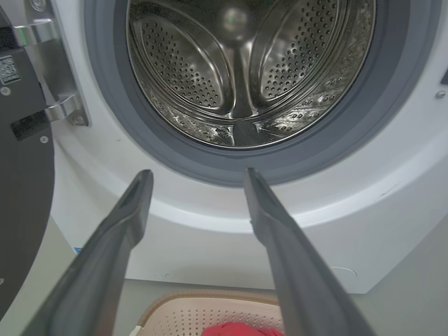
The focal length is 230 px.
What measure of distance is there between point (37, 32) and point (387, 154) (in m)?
0.408

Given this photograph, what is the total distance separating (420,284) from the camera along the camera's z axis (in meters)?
0.563

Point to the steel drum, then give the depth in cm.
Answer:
[242, 70], 61.0 cm

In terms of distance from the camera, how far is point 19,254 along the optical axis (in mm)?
224

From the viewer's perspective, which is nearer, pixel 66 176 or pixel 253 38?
pixel 66 176

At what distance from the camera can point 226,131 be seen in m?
0.659

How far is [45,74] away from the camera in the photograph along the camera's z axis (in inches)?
8.82

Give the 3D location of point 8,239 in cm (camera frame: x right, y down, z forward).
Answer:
(-21.5, 7.3, 20.8)

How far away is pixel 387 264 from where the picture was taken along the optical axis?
43.7 centimetres

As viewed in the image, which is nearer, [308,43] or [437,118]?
[437,118]

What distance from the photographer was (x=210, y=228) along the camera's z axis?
373mm

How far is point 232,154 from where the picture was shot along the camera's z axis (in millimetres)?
386

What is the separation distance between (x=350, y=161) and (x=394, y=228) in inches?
5.81

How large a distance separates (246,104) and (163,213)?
1.444 ft

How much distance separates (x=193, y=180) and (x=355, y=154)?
0.216m

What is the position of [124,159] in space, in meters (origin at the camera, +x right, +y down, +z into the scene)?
(-0.140, -0.012, 0.312)

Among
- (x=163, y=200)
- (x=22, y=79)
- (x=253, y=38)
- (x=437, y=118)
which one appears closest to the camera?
(x=22, y=79)

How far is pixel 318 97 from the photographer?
59.9 cm
